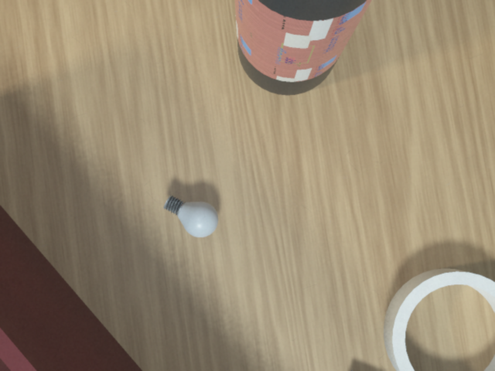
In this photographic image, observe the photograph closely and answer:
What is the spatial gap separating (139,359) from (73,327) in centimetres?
6.5

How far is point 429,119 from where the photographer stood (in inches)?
15.57

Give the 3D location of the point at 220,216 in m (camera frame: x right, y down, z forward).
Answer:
(-0.020, 0.023, 0.391)

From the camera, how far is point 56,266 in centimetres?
38.9

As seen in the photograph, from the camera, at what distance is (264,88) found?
1.290ft

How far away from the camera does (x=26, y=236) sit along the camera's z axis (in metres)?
0.39

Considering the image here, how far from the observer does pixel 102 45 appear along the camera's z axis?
1.309 feet

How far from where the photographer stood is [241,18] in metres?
0.30

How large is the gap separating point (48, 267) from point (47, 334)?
8.4 cm

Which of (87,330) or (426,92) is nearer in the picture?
(87,330)

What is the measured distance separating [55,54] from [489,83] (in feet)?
1.08

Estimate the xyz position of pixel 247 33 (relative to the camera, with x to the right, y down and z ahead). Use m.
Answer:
(0.000, -0.089, 0.308)

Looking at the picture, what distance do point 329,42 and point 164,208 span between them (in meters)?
0.17

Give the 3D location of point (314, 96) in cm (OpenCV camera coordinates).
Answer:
(5.0, -6.7, 39.7)

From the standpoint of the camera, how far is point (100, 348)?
13.83 inches

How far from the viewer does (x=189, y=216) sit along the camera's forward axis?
0.37 m

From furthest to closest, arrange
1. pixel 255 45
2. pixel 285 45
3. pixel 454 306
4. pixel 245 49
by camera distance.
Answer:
1. pixel 454 306
2. pixel 245 49
3. pixel 255 45
4. pixel 285 45

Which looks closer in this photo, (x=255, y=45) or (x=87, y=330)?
(x=255, y=45)

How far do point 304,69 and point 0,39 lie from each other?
0.24 m

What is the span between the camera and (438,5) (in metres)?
0.40

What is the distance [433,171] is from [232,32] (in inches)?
7.23

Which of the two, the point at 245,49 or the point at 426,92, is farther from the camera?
the point at 426,92

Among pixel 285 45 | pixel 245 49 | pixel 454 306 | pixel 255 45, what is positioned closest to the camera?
pixel 285 45
